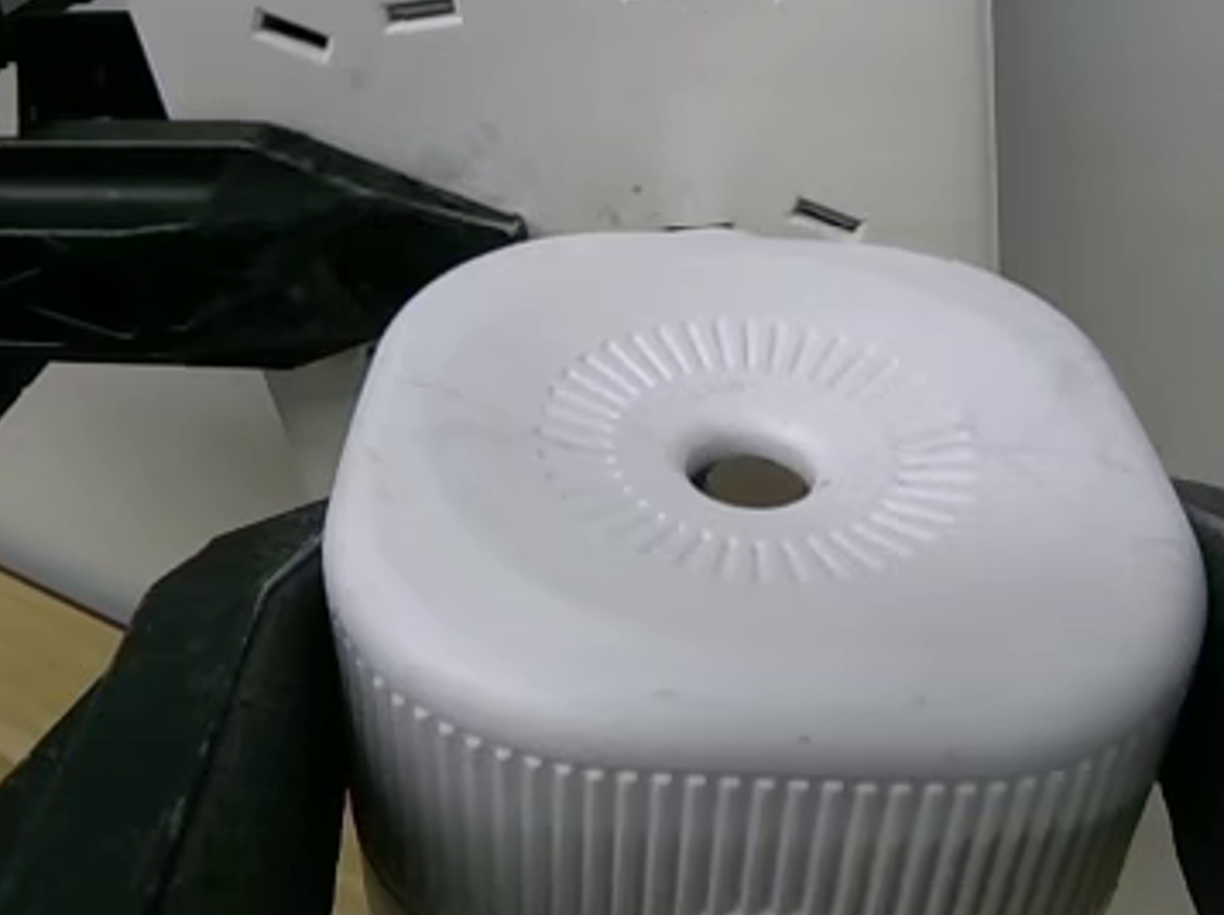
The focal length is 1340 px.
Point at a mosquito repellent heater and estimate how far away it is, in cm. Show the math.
Pixel: (766, 598)
Edge pixels: (340, 674), (1184, 695)
Size in the image = √((1184 − 340)² + (695 − 674)²) = 844 px
Actual size ≈ 4.9 cm
Depth = focal length × actual size ÷ size in the image = 1340 × 4.9 ÷ 844 = 7.8 cm
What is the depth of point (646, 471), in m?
0.087
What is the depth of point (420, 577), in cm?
7.6
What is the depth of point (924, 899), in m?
0.074
